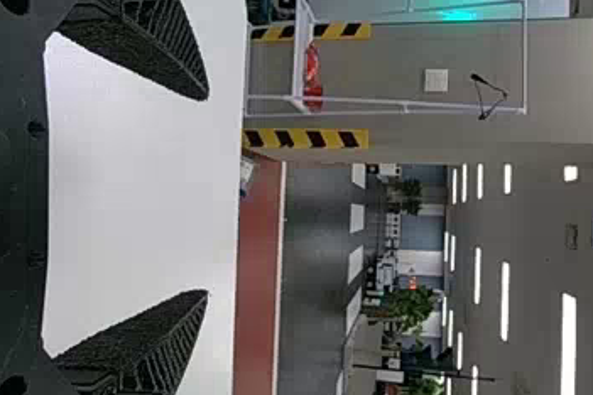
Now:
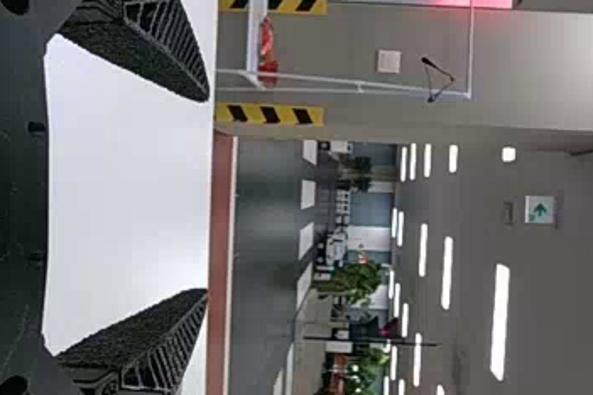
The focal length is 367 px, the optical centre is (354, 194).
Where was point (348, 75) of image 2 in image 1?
[395, 95]
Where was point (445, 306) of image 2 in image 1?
[503, 336]
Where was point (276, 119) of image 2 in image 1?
[321, 142]
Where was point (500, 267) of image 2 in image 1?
[567, 297]
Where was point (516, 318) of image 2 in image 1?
[587, 354]
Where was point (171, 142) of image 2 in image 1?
[188, 165]
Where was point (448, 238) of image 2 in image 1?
[505, 264]
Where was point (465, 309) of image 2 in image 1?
[526, 341]
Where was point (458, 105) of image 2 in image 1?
[512, 121]
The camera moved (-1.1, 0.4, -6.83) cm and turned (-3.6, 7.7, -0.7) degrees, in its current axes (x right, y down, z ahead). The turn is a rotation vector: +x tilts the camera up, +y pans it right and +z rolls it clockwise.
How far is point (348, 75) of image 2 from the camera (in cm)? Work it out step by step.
Same point in image 1: (395, 95)
Lens distortion: small
With the camera's turn undone = (395, 95) rotated by (3.6, -7.7, 0.7) degrees = (347, 71)
Shift in y = 71 - 75 = -4 px, too small to triangulate
Depth by eye ≈ 206.5 cm
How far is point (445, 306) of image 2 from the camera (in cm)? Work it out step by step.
Same point in image 1: (503, 336)
Lens distortion: small
With the camera's turn undone = (503, 336) rotated by (3.6, -7.7, 0.7) degrees = (444, 306)
Shift in x = 444 - 445 = -1 px, too small to triangulate
Depth by eye ≈ 631.5 cm
